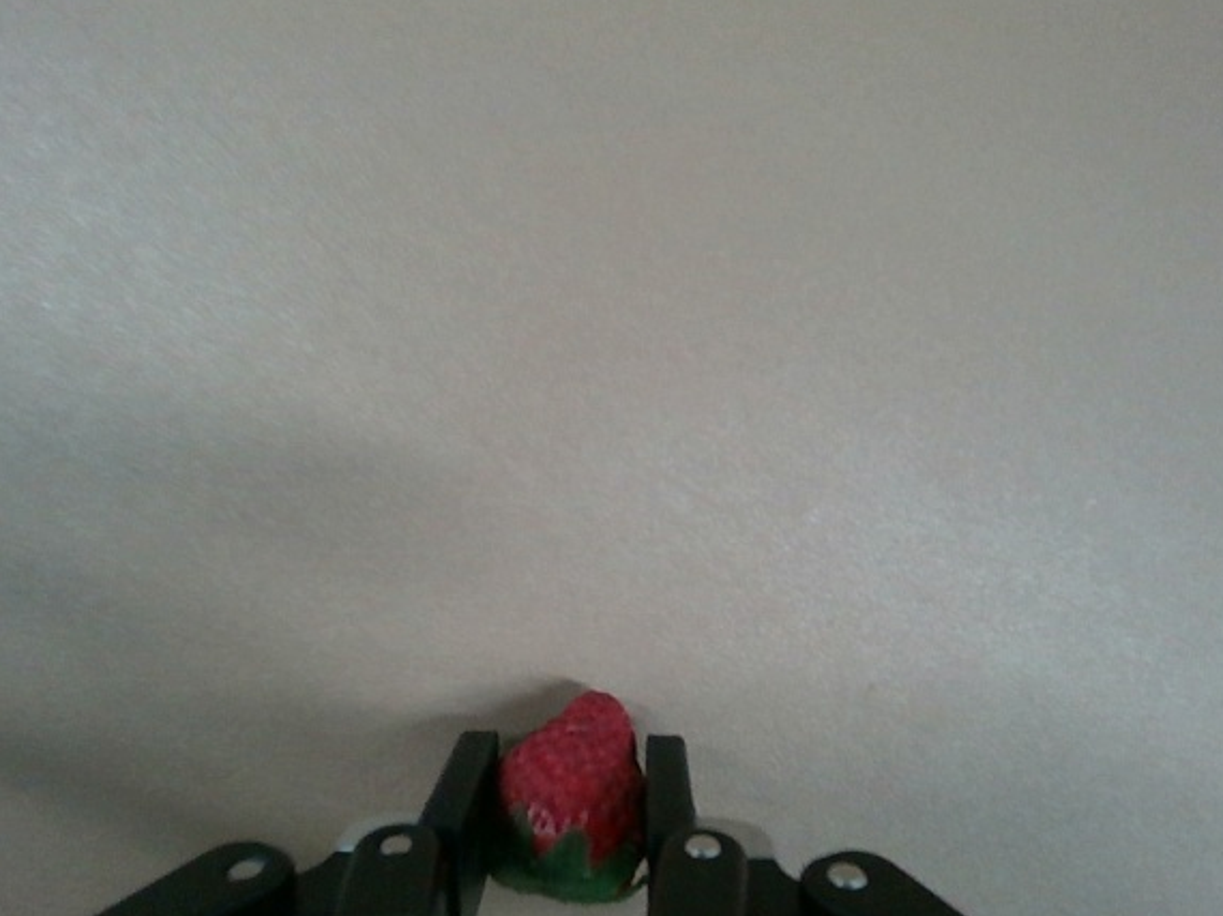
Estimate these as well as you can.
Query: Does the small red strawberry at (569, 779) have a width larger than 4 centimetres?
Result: no
